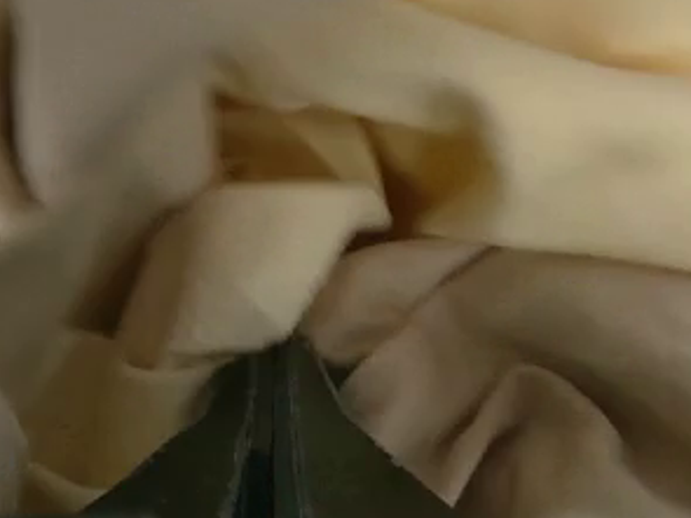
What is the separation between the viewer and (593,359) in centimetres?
15.5

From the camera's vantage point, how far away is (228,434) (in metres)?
0.10

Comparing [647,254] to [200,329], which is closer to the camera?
[200,329]

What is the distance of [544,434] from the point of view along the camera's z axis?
152mm

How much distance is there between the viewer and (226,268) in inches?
5.05

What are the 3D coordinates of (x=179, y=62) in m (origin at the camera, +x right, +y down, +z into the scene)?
(-0.024, -0.028, 0.129)

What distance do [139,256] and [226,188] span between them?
18 millimetres

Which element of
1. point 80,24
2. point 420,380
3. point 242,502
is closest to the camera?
point 242,502

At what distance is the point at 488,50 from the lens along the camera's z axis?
5.09 inches

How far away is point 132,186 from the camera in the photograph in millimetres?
131

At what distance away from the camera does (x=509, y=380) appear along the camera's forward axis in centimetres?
15.3

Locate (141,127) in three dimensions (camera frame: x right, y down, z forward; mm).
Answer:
(-29, -19, 130)

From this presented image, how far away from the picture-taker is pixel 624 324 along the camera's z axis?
15.4cm

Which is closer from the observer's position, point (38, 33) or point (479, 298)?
point (38, 33)

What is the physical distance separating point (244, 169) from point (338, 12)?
0.087 feet

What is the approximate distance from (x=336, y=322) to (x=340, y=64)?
4.0 cm

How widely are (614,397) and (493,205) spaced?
0.139 ft

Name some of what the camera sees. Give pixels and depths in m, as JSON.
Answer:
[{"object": "cream cloth", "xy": [577, 134], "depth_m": 0.136}]
